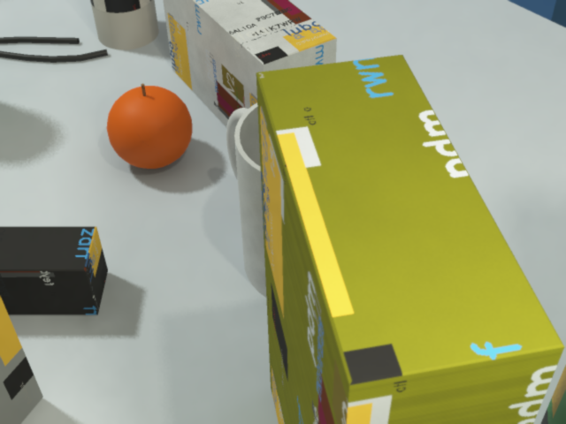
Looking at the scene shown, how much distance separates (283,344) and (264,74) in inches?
5.06

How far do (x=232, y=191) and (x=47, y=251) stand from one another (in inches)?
6.28

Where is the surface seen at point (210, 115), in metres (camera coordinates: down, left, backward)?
(-0.084, 0.063, -0.670)

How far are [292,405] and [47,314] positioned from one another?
22.3 cm

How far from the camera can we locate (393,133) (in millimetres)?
282

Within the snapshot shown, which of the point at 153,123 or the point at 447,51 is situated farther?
the point at 447,51

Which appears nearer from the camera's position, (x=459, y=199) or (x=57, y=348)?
(x=459, y=199)

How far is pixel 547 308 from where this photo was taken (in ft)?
1.69

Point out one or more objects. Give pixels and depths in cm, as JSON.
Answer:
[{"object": "box", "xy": [386, 261], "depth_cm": 23.7}]

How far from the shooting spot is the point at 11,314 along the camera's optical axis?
514 millimetres

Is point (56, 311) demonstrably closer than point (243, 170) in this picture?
No

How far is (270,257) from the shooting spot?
0.36 m

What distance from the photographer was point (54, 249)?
19.50 inches

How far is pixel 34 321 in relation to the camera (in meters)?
0.51

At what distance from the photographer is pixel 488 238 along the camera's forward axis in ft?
0.80

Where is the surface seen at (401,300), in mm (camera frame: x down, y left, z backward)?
(26, -35, -226)

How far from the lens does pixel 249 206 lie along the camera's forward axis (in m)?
0.47

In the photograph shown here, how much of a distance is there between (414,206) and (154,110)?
0.36 metres
